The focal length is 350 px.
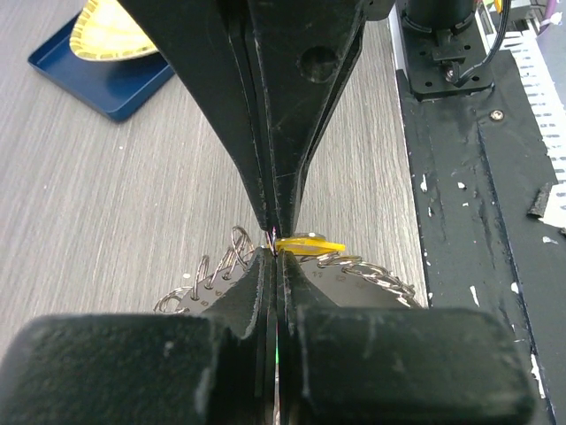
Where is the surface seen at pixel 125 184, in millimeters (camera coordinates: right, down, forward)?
(-159, -30, 346)

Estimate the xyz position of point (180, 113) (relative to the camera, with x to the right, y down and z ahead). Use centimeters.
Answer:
(-11.1, -10.8, 37.3)

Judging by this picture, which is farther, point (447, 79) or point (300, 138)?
point (447, 79)

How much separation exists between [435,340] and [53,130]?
47.9 cm

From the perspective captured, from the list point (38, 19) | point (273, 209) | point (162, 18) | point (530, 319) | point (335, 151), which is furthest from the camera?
point (38, 19)

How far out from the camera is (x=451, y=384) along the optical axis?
0.03m

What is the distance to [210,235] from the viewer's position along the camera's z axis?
0.30m

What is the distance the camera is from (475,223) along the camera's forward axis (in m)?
0.26

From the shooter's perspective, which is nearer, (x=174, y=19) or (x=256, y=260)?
(x=174, y=19)

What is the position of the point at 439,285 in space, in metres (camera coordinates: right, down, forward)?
(0.113, 0.051, 0.249)

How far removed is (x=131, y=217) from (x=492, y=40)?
0.39m

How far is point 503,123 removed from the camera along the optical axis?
290mm

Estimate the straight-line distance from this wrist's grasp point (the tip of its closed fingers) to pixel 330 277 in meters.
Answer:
0.03

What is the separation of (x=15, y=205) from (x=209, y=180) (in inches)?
8.57

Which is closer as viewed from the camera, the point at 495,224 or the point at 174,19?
the point at 174,19

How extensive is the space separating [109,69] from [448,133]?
394 mm

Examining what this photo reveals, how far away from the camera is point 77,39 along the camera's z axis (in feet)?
1.33

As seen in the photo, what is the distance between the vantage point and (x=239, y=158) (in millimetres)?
103

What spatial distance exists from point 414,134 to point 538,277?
14.6 centimetres

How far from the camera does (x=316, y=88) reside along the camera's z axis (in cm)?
7.8

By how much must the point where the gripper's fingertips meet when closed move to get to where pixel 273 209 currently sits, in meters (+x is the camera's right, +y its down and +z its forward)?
(0.000, -0.020, -0.027)

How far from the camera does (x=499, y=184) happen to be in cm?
26.9

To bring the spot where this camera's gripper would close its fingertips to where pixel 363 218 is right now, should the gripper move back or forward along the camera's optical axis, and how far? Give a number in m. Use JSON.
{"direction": "forward", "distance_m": 0.133}

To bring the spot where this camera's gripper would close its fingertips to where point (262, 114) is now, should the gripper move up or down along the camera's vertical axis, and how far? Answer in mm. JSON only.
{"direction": "up", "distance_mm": 43}

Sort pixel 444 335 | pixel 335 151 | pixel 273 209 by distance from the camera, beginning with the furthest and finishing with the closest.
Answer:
pixel 335 151
pixel 273 209
pixel 444 335

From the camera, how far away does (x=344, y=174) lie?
302 mm

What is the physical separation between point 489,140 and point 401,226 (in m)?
0.11
